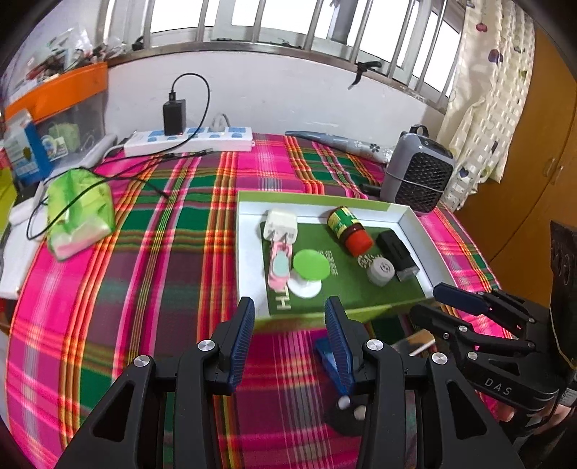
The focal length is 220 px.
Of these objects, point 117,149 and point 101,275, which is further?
point 117,149

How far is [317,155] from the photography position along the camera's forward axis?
1.392 feet

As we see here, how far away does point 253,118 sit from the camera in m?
0.52

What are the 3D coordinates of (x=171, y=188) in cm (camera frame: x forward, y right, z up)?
(27.4, -16.2, 8.0)

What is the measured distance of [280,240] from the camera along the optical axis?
0.21 m

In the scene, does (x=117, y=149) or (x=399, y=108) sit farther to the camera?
(x=399, y=108)

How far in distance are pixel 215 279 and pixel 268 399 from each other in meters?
0.12

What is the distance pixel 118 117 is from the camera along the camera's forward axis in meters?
0.39

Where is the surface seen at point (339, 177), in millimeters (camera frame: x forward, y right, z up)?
(375, 93, 121)

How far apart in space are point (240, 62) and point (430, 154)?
474 millimetres

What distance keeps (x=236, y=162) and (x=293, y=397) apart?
33.7cm

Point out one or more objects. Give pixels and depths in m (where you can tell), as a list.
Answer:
- blue block (326, 355): 0.151 m
- power strip (188, 141): 0.335 m
- green tissue pack (81, 209)
- green disc (311, 264): 0.189 m
- pink case (279, 264): 0.192 m

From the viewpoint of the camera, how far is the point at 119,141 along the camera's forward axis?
0.44 m

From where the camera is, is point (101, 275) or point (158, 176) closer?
point (101, 275)

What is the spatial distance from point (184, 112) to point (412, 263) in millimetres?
440

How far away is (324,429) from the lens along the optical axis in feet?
0.41

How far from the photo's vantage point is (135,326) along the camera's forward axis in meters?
0.15

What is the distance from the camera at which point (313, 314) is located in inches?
6.09
